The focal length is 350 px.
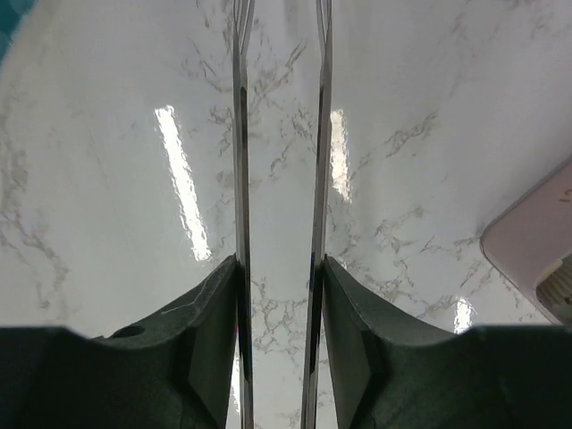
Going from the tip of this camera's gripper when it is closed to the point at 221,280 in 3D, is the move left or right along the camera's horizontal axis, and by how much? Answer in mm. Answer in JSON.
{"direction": "left", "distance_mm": 18}

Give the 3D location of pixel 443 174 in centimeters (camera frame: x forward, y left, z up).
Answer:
(23.3, -10.7, 2.7)

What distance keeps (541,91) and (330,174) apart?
0.453ft

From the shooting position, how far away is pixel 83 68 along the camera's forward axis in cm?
20.6

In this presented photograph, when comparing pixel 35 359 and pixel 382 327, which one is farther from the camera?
pixel 382 327

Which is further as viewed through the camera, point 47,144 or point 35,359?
point 47,144

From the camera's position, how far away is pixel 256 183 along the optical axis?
9.24 inches

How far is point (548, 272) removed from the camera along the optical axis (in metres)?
0.196

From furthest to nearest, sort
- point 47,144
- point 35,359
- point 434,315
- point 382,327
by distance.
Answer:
point 434,315 > point 47,144 > point 382,327 > point 35,359

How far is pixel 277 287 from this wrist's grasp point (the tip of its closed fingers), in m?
0.123

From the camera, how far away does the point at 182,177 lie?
23.3 cm

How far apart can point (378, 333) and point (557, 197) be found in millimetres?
216

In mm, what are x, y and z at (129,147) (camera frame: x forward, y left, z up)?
(225, 100, 44)

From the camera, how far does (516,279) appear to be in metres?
0.212

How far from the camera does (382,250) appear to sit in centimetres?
25.5

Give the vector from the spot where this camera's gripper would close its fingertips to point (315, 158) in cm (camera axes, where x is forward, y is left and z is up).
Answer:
(7.9, -2.2, 5.8)

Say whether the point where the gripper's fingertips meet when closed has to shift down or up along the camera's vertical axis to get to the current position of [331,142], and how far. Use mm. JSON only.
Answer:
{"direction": "up", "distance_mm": 67}

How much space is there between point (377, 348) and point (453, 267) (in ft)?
0.753

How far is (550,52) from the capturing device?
0.204m

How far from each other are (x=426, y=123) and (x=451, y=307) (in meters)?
0.148

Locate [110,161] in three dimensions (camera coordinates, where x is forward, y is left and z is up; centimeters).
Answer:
(22.8, 11.4, 3.6)

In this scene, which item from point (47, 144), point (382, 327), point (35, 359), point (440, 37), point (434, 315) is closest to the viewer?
point (35, 359)

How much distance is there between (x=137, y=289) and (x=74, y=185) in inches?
3.48

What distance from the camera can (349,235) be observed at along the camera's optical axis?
0.820 feet

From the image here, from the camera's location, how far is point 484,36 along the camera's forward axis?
0.659 ft

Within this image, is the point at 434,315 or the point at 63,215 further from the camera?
the point at 434,315
